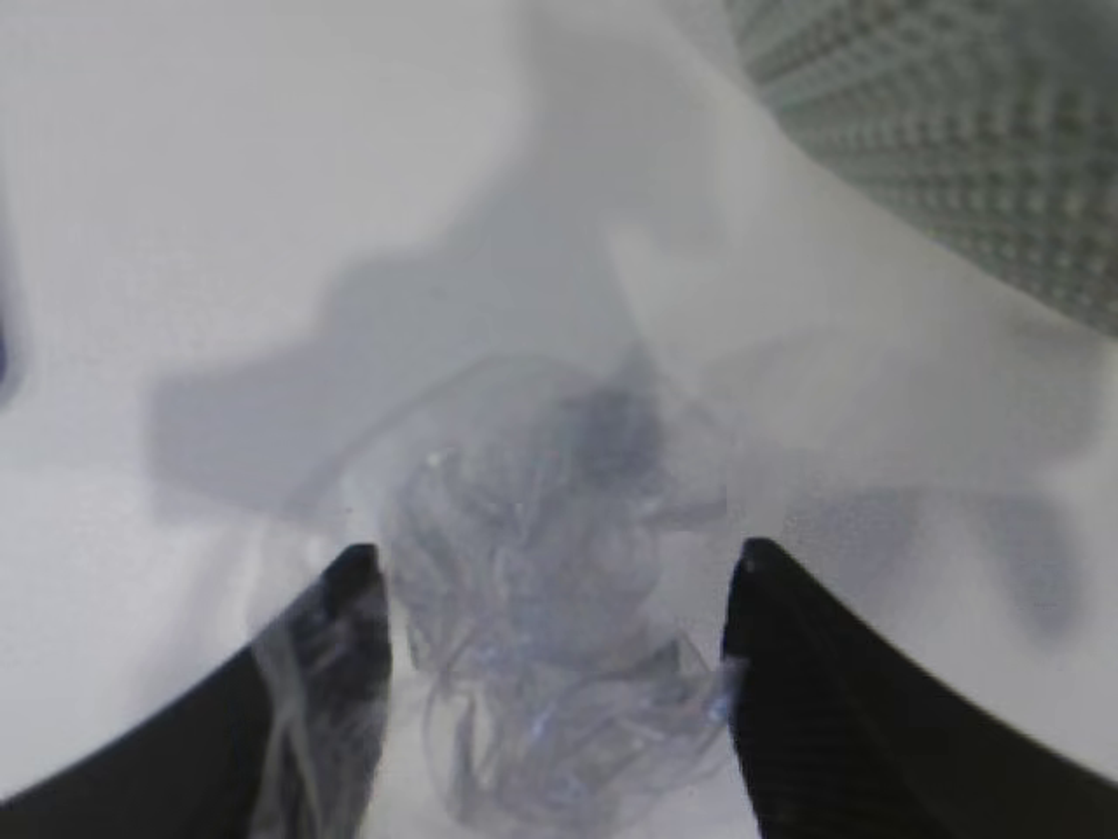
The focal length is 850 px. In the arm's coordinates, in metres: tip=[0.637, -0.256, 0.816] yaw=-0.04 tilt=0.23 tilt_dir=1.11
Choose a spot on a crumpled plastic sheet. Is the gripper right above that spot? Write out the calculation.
Crumpled plastic sheet: pixel (551, 614)
Spot straight below the gripper: (549, 547)
Offset right in the image ≈ 0.000 m
Offset up in the image ≈ -0.009 m
Image right, in the arm's axes = (cos(yaw), sin(yaw)) = (cos(-0.04), sin(-0.04)) = (0.999, -0.040)
Image up, in the arm's axes = (-sin(yaw), cos(yaw)) = (0.040, 0.999)
Move = offset right · image right + offset up · image up = 0.000 · (0.999, -0.040) + (-0.009) · (0.040, 0.999) = (0.000, -0.009) m
Target = tip + move = (0.637, -0.256) + (0.000, -0.009) = (0.637, -0.265) m
Distance to move = √(0.000² + (-0.009)²) = 0.009 m
Lined up (within 0.02 m)? 0.009 < 0.02, so yes
